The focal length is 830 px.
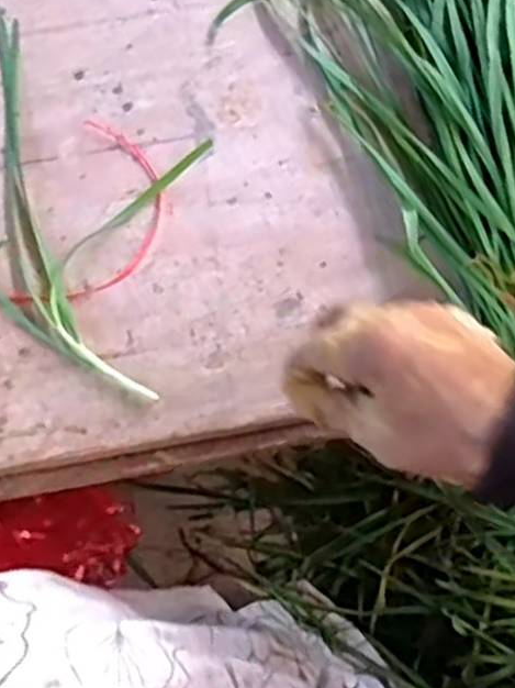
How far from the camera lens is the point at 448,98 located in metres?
0.492

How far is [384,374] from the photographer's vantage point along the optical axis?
1.116 ft

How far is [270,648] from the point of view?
54.1 cm

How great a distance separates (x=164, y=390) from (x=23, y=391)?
8.3 centimetres

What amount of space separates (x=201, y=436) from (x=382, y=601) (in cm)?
34.7

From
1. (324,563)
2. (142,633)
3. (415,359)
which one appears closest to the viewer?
(415,359)

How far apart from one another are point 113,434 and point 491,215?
9.78 inches

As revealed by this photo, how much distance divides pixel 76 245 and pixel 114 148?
7.5 cm

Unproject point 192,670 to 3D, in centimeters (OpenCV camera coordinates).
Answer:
(-3.1, 16.4, 41.7)

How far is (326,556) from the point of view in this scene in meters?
0.797

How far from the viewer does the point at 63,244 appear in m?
0.537

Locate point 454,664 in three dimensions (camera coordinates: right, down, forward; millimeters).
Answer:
(170, 278, 696)

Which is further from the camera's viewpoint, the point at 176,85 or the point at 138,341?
the point at 176,85

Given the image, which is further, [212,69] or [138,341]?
[212,69]

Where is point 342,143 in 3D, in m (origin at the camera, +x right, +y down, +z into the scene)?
(0.056, -0.130, 0.541)

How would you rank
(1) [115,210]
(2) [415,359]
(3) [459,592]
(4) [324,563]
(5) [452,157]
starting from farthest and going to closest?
1. (4) [324,563]
2. (3) [459,592]
3. (1) [115,210]
4. (5) [452,157]
5. (2) [415,359]

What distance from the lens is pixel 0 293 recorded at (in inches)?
20.82

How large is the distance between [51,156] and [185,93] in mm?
98

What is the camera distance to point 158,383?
0.494 metres

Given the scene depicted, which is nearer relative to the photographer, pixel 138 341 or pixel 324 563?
pixel 138 341

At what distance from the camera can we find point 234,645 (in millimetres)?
500

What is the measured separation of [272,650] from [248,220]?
28.0 centimetres

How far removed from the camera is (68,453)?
489 mm
